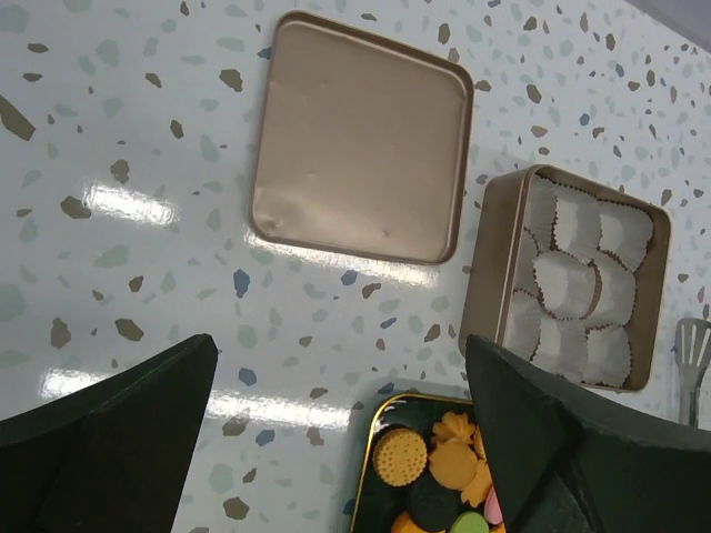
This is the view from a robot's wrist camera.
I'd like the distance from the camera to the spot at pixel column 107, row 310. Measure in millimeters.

303

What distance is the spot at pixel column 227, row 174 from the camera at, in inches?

13.1

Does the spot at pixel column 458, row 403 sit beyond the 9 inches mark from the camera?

Yes

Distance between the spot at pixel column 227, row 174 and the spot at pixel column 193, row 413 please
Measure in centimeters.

24.2

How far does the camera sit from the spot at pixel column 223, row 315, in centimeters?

33.1

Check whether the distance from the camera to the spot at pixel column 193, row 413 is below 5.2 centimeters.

No

